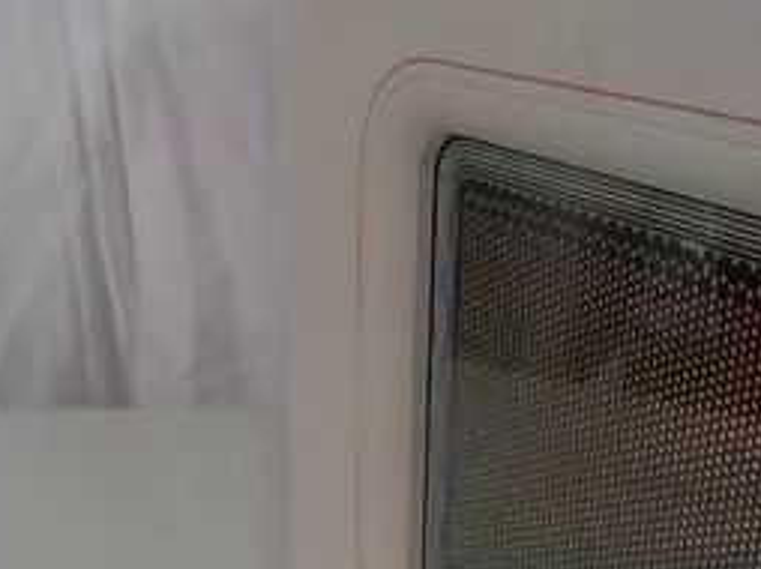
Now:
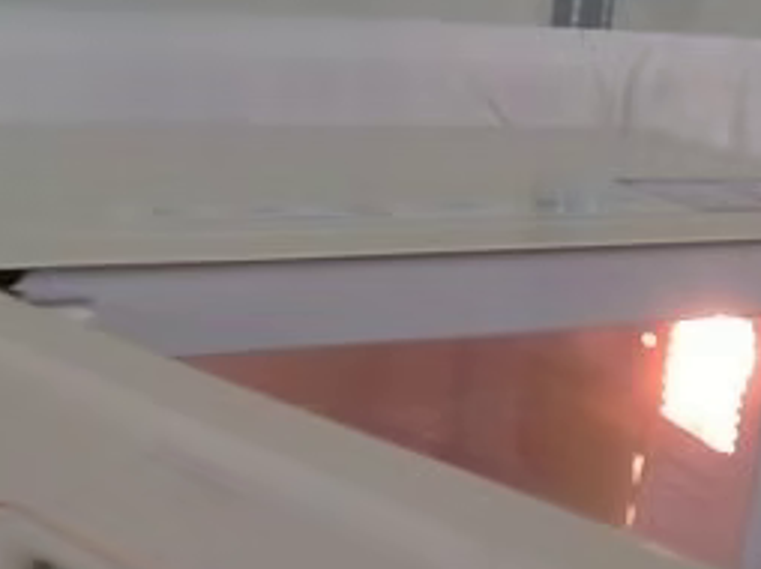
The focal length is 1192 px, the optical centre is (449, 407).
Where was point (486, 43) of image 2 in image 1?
out of view
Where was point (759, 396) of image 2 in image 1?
out of view
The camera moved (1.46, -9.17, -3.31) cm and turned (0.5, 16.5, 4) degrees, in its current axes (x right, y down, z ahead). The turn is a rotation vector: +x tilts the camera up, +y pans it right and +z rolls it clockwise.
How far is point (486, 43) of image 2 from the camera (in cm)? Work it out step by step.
Match in image 1: out of view, so can't triangulate
Depth ~ 71.2 cm
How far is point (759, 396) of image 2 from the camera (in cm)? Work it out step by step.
Match in image 1: out of view, so can't triangulate
Depth ~ 46.2 cm
